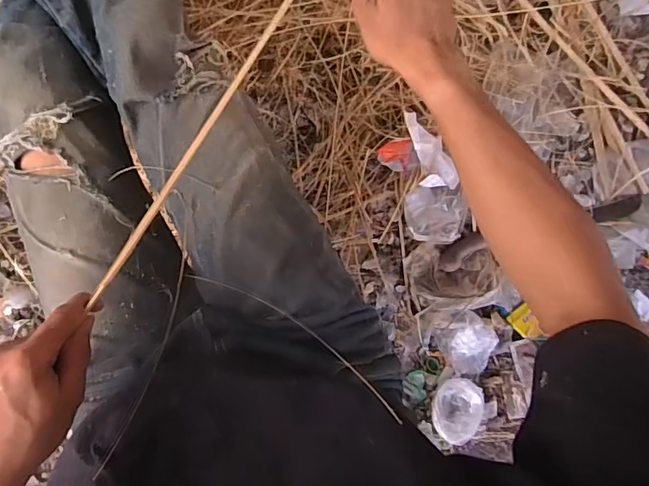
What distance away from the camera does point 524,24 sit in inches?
35.15

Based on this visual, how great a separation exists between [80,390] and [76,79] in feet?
1.131

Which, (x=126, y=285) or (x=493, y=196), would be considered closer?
(x=493, y=196)

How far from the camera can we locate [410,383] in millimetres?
854

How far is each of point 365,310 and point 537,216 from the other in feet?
0.660

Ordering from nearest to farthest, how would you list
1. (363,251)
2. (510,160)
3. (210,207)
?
1. (510,160)
2. (210,207)
3. (363,251)

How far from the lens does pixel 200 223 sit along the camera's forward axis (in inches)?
19.12

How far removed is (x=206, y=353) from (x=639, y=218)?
0.851 meters

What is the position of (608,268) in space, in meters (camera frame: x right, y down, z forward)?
(0.229, 0.021, 0.392)

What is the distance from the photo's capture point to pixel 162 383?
0.441m

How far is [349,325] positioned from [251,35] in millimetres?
529

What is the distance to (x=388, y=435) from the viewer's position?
1.241ft

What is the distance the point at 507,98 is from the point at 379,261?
15.13 inches

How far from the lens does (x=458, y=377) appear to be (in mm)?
853

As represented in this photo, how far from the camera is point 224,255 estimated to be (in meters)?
0.484

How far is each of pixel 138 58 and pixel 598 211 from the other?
832 mm

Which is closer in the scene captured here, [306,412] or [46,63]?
[306,412]

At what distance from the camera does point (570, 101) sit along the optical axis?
91.3 cm

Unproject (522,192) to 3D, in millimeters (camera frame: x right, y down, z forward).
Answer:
(167, -42, 408)

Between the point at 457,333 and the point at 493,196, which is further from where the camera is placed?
the point at 457,333

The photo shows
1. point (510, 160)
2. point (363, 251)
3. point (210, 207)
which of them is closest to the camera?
point (510, 160)

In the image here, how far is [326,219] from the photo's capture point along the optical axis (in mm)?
829

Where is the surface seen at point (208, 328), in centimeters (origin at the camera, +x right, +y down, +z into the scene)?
(-11.9, 8.8, 47.6)
